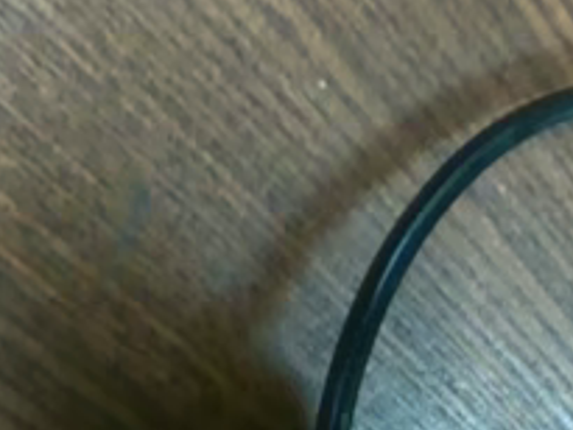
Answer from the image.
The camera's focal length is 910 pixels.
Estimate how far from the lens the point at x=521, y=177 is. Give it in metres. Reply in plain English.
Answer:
The distance from the camera to the point at x=521, y=177 is 0.102 metres.
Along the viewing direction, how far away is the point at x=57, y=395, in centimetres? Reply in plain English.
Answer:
In camera coordinates, the point at x=57, y=395 has a depth of 8.9 centimetres.
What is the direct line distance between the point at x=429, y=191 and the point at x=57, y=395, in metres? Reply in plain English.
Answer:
The segment joining the point at x=429, y=191 and the point at x=57, y=395 has a length of 0.043 metres.
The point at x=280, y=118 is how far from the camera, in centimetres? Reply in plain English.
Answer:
The range from the camera to the point at x=280, y=118 is 9.0 centimetres.
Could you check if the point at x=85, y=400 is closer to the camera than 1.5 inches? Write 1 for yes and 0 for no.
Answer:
0
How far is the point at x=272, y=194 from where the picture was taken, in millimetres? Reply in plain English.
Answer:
In this image, the depth of the point at x=272, y=194 is roughly 91 millimetres.
